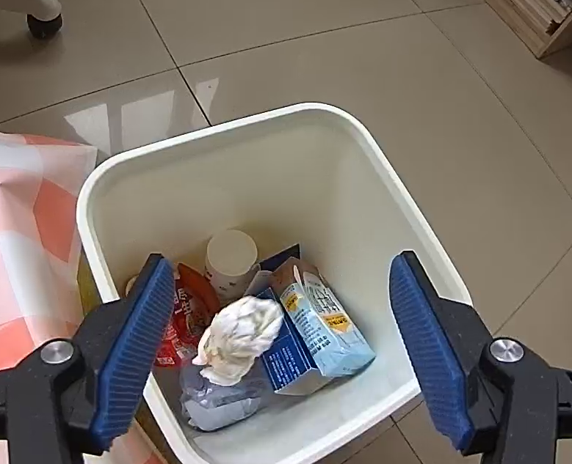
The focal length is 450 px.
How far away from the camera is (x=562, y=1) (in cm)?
86.0

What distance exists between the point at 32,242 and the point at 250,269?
23.7 cm

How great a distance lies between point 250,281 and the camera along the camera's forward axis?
1.545 feet

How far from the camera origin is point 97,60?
0.610 m

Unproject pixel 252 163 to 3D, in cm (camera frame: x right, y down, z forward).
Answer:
(-2.7, -5.4, 35.3)

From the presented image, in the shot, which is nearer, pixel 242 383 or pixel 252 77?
pixel 242 383

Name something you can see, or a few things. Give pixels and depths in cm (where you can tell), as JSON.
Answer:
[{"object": "blue milk carton", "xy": [321, 323], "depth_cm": 39.4}, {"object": "white trash bin", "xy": [350, 142], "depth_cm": 35.2}, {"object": "white cup", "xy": [232, 253], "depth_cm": 46.7}, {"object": "red wrapper", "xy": [186, 311], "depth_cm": 46.9}, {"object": "clear plastic bag", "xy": [210, 400]}, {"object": "crumpled white tissue", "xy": [239, 330]}]

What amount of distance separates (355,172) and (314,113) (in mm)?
60

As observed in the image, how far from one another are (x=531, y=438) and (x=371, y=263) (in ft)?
1.101

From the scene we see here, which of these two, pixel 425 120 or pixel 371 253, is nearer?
pixel 371 253

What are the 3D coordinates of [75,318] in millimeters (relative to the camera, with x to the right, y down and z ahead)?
(-151, 68, 301)

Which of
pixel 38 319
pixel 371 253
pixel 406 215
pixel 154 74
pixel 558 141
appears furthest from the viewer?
pixel 558 141

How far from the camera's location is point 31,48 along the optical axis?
1.907 feet

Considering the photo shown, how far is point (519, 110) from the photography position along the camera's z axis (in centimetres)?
85.6

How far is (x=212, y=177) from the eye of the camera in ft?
1.129

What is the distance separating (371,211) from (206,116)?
0.356 m

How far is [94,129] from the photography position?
1.863ft

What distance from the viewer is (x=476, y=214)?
70.6 cm
